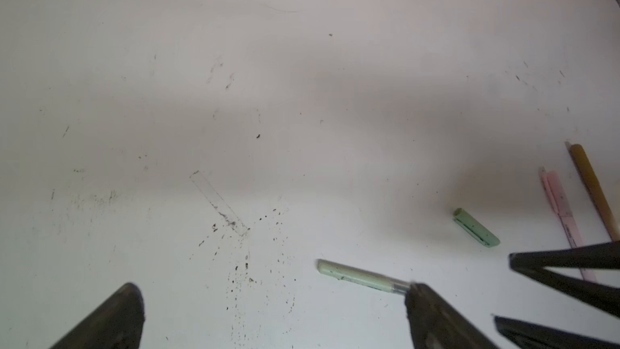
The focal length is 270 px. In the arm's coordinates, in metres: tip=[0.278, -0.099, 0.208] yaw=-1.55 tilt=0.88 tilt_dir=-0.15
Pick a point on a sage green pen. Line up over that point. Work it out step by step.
Sage green pen: at (345, 273)
Spot straight below the gripper: (235, 278)
Offset right in the image ≈ 0.114 m
Offset up in the image ≈ 0.004 m
Image right, in the arm's axes = (cos(yaw), sin(yaw)) = (cos(-1.55), sin(-1.55)) = (0.021, -1.000)
Image up, in the arm's axes = (-sin(yaw), cos(yaw)) = (1.000, 0.021)
Move = offset right · image right + offset up · image up = 0.114 · (0.021, -1.000) + 0.004 · (1.000, 0.021) = (0.006, -0.114) m
Goal = tip + move = (0.278, -0.099) + (0.006, -0.114) = (0.284, -0.213) m
Distance to move = √(0.006² + (-0.114)²) = 0.114 m
Already lined up (within 0.02 m)? 0.114 ≥ 0.02, so no
